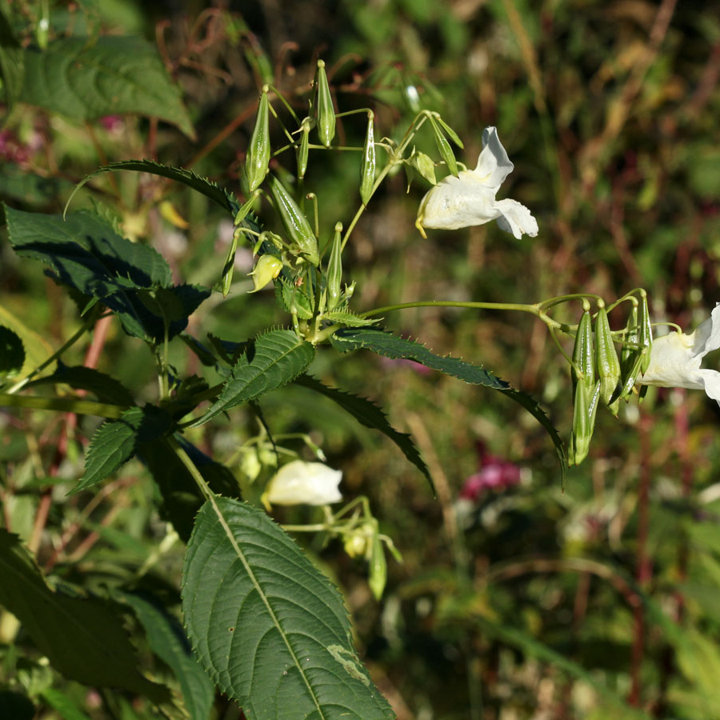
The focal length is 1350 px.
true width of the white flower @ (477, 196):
1.0 inches.
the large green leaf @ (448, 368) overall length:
2.5 inches.
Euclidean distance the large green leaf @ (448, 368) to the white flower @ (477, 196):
2.0 inches.
